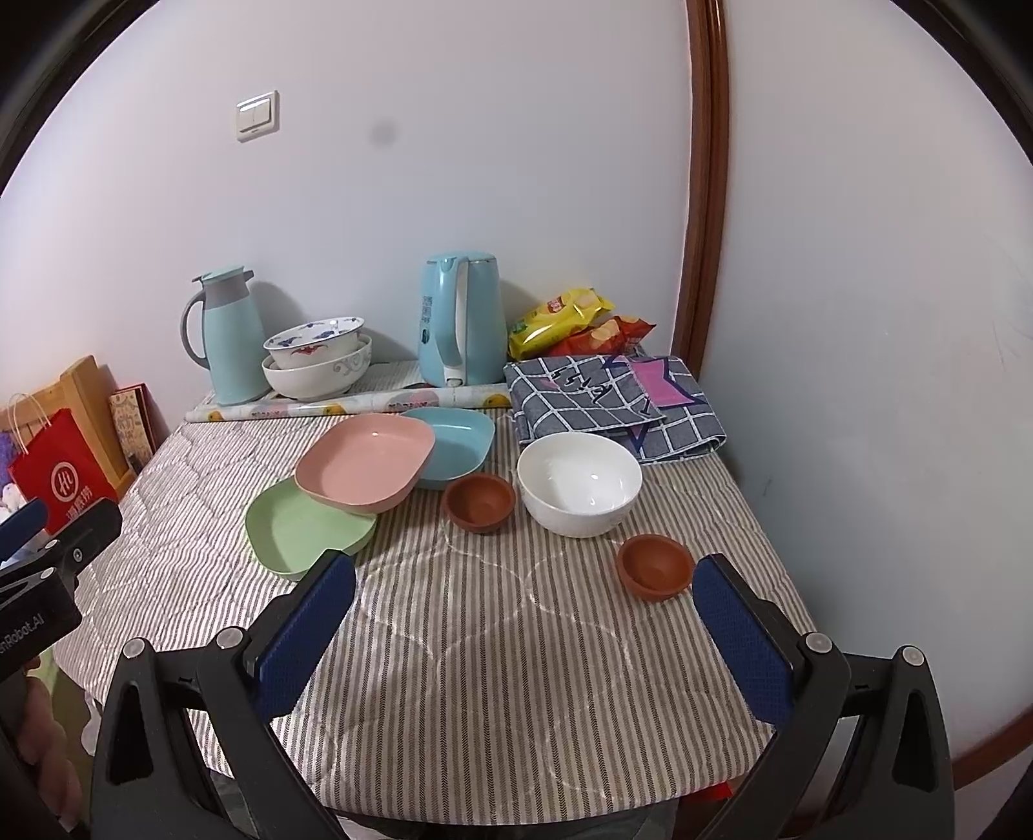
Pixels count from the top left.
Operator: Seen in the photo, is the brown bowl at [654, 567] positioned left or right of the blue kettle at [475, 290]?
Robot: Right.
Operator: Based on the photo, is the blue kettle narrow enough to grip with fingers that open to 7 cm? Write 1 for yes and 0 for no.
Robot: 0
Operator: Moving the blue kettle toward the brown bowl at [654, 567]: up or down, as seen in the picture?
Robot: Down.
Operator: When the blue kettle is moved over to the brown bowl at [654, 567], does it end up farther from the camera or closer to it?
Robot: Closer.
Operator: Which way must the pink plate at [367, 462] move to reach the white bowl at [579, 479], left or right?
Robot: Right.
Operator: Does the white bowl at [579, 479] span more than 7 cm in width? Write 1 for yes and 0 for no.
Robot: 1
Operator: In the image, is the pink plate at [367, 462] up or down from the blue kettle?
Robot: Down.
Operator: The white bowl at [579, 479] is the goal: which vertical direction on screen gets the blue kettle there?
Robot: Down.
